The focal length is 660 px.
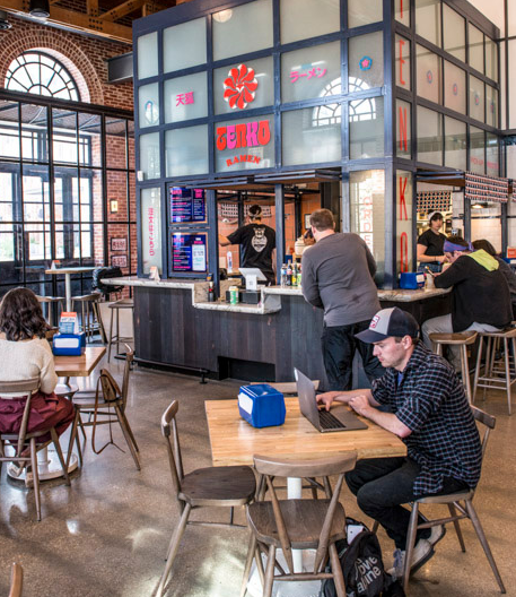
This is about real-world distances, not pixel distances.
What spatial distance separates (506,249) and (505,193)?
1.15 metres

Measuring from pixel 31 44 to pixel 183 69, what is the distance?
4716mm

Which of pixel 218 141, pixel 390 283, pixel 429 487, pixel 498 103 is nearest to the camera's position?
pixel 429 487

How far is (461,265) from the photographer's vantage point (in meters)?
6.26

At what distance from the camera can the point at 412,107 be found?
655cm

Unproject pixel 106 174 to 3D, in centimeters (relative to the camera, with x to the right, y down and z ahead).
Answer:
(-264, -216, 1150)

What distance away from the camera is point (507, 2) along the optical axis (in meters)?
9.03

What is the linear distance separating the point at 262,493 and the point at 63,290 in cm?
819

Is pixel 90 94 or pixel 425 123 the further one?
pixel 90 94

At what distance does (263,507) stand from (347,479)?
0.63m

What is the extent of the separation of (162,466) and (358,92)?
3.88m

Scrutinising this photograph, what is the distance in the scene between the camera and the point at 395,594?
274cm

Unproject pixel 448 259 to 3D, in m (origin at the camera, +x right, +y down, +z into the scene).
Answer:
(2.31, -0.47, 8.03)

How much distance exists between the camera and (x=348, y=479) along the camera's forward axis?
335cm

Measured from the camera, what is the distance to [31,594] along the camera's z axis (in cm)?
305

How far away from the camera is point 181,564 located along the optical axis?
3.30 meters

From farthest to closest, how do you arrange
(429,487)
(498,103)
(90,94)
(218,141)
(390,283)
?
(90,94) → (498,103) → (218,141) → (390,283) → (429,487)

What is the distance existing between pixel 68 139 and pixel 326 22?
5894 mm

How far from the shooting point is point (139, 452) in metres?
4.99

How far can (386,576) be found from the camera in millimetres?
2789

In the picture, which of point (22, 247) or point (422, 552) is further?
point (22, 247)

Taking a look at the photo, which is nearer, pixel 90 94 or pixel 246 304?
pixel 246 304

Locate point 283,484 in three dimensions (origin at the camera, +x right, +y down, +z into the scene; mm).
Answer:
(167, 1193, 4238)
